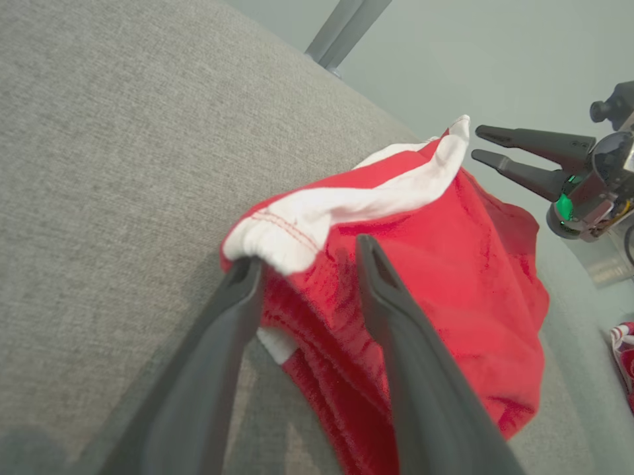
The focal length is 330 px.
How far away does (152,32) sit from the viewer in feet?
0.51

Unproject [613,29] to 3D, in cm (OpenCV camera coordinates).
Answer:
(51.9, -36.3, 53.9)

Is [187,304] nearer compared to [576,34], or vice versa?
[187,304]

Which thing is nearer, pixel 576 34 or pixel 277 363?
pixel 277 363

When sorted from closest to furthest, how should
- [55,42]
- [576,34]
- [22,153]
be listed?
[22,153] → [55,42] → [576,34]

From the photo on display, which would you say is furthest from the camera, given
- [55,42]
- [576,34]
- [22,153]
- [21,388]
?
[576,34]

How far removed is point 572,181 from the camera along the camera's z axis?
0.28m

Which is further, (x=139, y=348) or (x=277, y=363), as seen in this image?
(x=277, y=363)

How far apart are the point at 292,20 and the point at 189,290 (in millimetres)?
559

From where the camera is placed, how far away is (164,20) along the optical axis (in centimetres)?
16.8

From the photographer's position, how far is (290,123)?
19.0 cm

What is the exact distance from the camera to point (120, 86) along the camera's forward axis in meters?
0.13

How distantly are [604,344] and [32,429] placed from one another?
52.0 centimetres

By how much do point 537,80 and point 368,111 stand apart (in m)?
0.55

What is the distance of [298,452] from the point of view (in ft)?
0.36

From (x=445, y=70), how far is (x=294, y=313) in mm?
657

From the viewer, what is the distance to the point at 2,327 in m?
0.08

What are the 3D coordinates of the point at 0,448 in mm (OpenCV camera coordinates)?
(-74, 50, 68)

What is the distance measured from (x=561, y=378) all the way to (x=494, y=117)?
60.5cm

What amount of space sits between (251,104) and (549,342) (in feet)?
0.98

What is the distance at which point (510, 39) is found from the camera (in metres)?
0.56

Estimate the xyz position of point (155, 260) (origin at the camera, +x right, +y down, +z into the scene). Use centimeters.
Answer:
(-5.5, 0.8, 10.7)

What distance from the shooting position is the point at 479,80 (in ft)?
2.05
